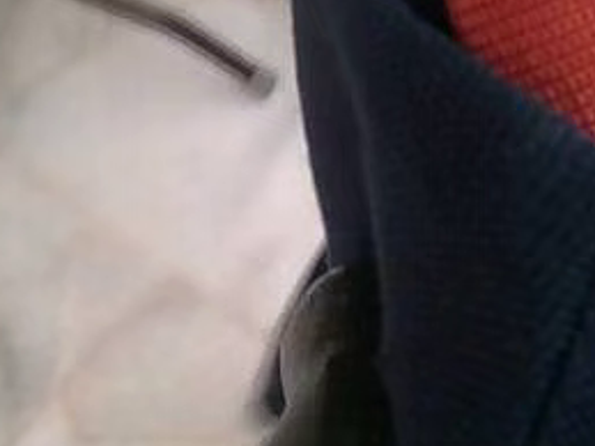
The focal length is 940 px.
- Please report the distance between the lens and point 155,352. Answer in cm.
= 80.7
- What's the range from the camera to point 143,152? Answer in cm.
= 89.1
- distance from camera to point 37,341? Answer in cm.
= 81.7
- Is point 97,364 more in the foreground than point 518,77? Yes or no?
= no
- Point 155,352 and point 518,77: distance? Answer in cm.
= 76.9
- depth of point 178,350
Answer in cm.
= 80.7
